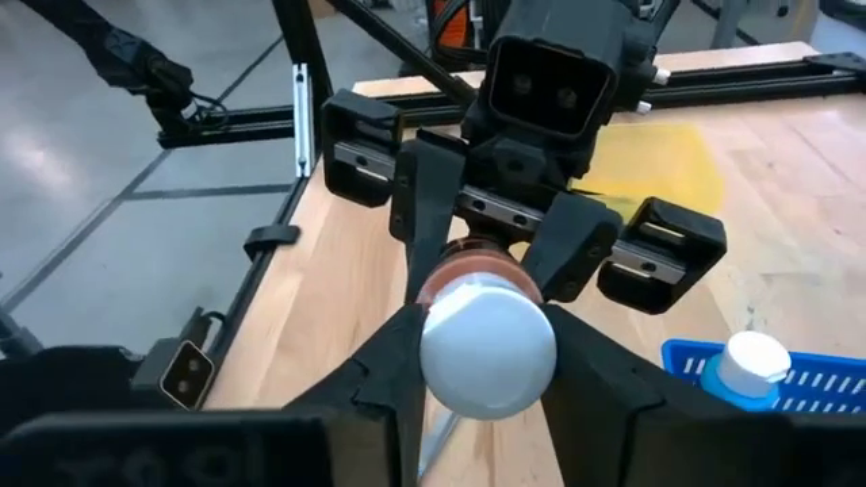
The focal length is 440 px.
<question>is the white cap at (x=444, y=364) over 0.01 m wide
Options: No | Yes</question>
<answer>Yes</answer>
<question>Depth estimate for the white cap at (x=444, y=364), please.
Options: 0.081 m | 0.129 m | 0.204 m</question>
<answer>0.081 m</answer>
